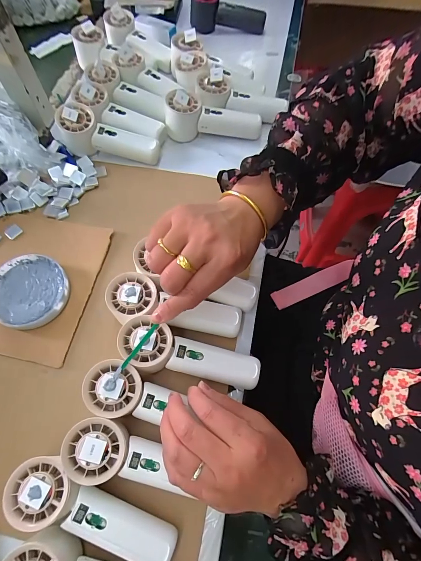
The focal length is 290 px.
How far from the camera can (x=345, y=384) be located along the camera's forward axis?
9.41 inches

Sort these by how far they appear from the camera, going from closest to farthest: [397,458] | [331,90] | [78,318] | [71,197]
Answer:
[397,458] < [331,90] < [78,318] < [71,197]

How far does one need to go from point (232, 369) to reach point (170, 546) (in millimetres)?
172

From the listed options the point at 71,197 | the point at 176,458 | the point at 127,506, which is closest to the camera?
the point at 176,458

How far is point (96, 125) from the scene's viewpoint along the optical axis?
0.474m

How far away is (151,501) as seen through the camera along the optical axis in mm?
257

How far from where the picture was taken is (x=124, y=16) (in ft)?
2.032

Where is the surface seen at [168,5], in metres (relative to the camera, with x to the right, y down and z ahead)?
(-0.094, -0.576, 0.692)

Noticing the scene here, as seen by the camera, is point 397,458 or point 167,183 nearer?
point 397,458

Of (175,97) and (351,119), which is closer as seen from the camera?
(351,119)

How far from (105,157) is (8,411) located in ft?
1.333

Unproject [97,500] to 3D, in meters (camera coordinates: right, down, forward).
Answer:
(-0.106, 0.205, 0.239)

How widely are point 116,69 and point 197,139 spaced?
0.189 meters

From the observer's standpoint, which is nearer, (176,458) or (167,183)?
(176,458)

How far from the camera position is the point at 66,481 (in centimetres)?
23.3

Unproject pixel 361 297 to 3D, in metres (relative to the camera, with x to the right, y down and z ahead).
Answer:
(0.132, 0.018, 0.262)

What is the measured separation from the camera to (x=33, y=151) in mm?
465

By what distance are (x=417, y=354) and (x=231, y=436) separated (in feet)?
0.502

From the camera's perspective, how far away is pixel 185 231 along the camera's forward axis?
252 millimetres

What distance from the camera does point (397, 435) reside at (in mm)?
186

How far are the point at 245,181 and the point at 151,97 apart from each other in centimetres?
35.0

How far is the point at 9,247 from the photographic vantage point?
1.338ft

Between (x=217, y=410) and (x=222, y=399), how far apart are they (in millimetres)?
30
